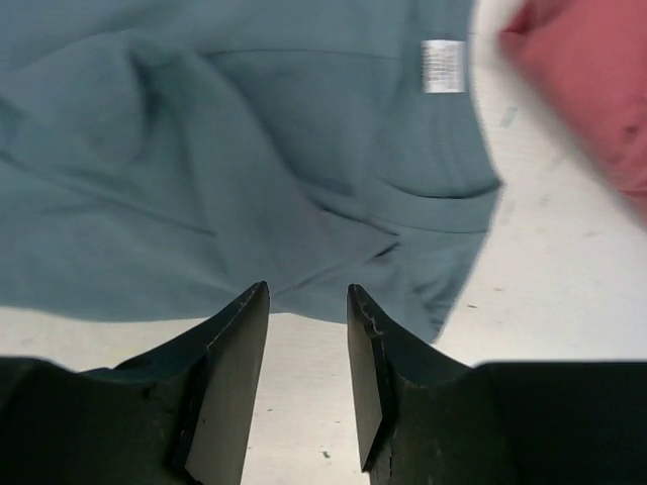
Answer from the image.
**Question:** camera to the spot at (421, 337) distance pls
[A] 434 millimeters
[B] 283 millimeters
[C] 185 millimeters
**Answer:** [B] 283 millimeters

**Question:** Compute the depth of the spot at (67, 96) in camera coordinates.
[A] 204 millimeters
[B] 112 millimeters
**Answer:** [A] 204 millimeters

**Question:** What is the depth value of the spot at (364, 105)?
[A] 223 millimeters
[B] 356 millimeters
[C] 139 millimeters
[D] 570 millimeters
**Answer:** [A] 223 millimeters

